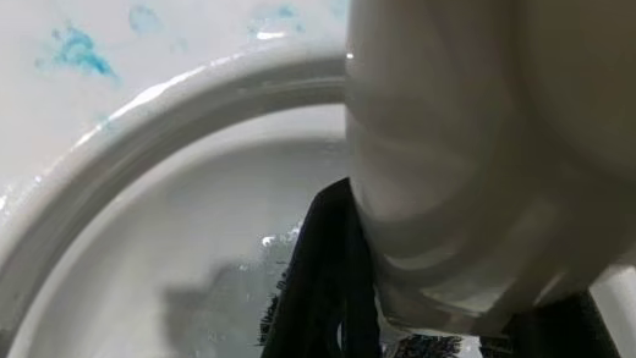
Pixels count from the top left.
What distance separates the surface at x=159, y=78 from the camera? 25.9 cm
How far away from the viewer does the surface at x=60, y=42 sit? 25.8 cm
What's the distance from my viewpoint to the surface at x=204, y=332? 39.3 cm
